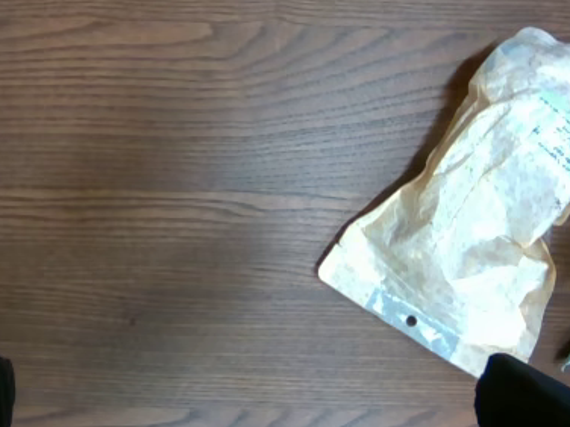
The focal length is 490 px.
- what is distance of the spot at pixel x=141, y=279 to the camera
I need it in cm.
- 35.6cm
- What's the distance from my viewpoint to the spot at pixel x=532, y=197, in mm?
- 335mm
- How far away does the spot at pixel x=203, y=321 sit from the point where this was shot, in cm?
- 36.3cm
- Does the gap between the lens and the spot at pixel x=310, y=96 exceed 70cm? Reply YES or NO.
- NO
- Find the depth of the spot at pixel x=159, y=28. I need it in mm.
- 348mm
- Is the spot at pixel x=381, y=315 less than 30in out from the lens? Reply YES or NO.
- YES
